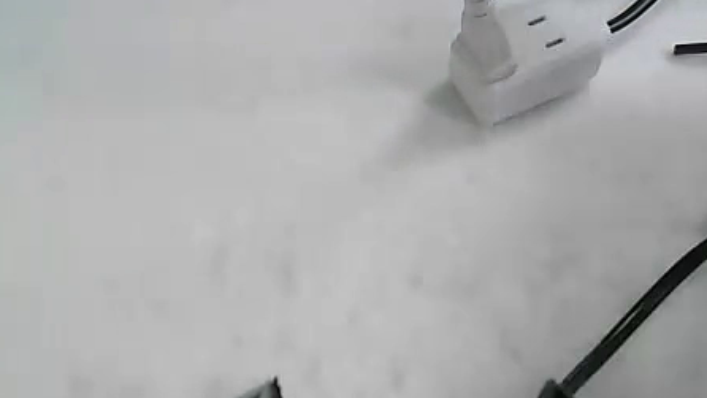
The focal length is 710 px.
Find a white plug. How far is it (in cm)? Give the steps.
Location: (517, 59)
Opposite edges: (490, 124), (538, 8)
Size in the image = √((538 − 490)² + (124 − 8)²) = 126 px
Actual size ≈ 4.6 cm
Depth = focal length × actual size / size in the image = 710 × 4.6 / 126 = 25.9 cm
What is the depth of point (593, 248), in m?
0.23
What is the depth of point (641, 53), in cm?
27.1
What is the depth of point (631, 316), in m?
0.22
